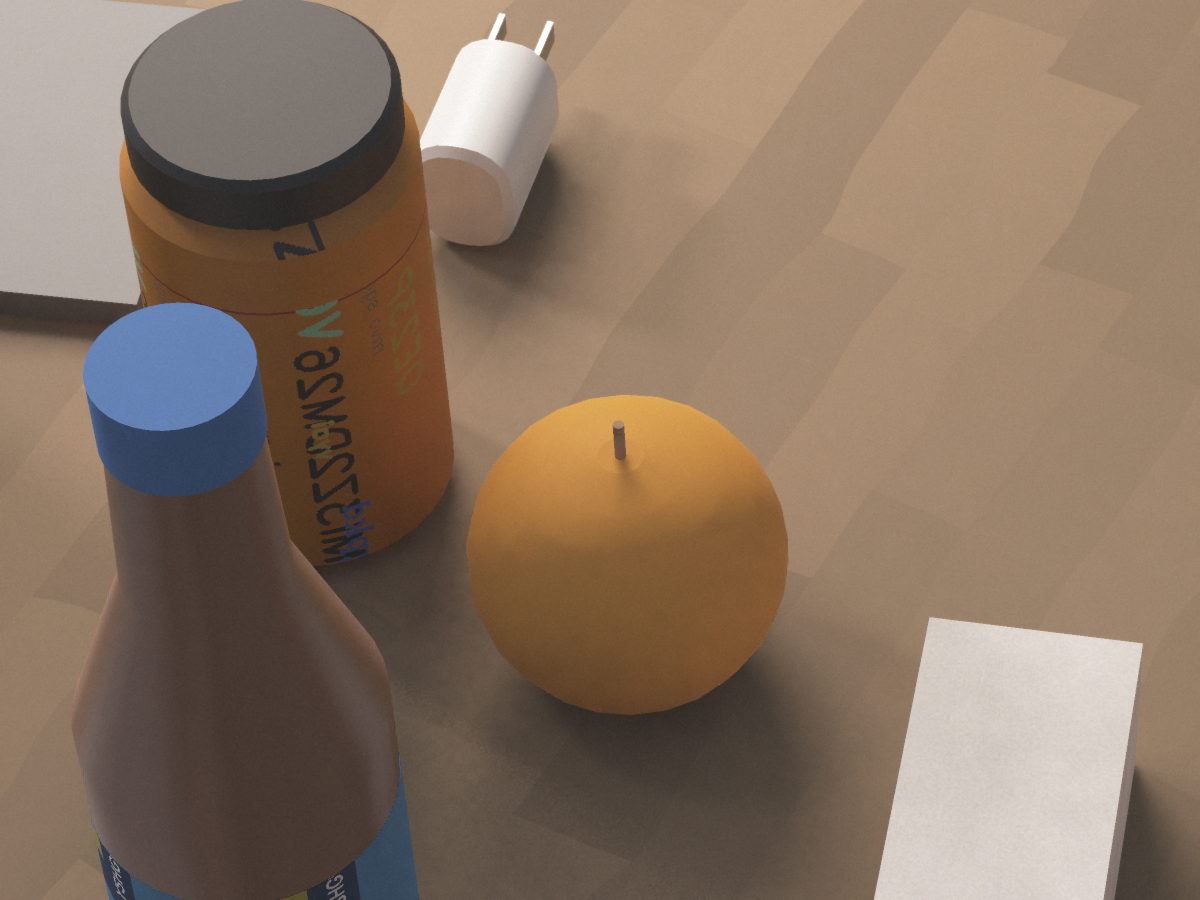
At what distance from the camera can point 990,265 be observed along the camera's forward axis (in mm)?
1084

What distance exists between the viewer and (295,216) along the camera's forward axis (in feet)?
3.090

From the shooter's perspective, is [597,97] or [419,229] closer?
[419,229]

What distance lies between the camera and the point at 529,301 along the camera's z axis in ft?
3.555

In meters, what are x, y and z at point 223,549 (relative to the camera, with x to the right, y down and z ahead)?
(-0.066, 0.017, 0.773)

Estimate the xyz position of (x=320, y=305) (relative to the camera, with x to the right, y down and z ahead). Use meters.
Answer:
(-0.061, -0.031, 0.960)

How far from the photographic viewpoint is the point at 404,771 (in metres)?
0.989

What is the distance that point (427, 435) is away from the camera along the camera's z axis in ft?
3.329

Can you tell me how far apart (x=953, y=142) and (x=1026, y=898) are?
0.269 m

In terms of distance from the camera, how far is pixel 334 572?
1.029m

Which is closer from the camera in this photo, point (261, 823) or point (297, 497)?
point (261, 823)

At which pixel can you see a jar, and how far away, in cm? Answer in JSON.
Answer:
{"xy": [301, 251], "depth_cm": 94.7}

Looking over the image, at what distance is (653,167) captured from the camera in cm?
111.3

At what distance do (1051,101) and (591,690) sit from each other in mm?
241

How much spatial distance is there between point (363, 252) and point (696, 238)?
0.522ft

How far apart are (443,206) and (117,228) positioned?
0.269 feet

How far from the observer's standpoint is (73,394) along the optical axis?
1.070 m

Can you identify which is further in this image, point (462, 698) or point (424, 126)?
point (424, 126)
